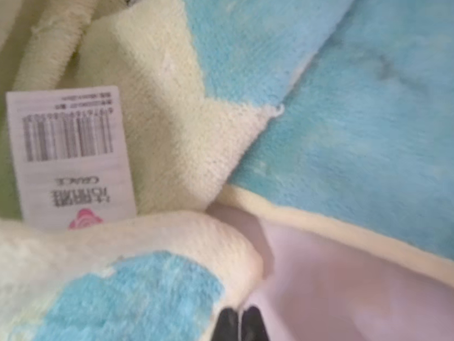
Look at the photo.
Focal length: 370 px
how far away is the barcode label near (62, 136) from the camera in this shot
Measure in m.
0.103 meters
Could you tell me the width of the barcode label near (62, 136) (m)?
0.012 meters
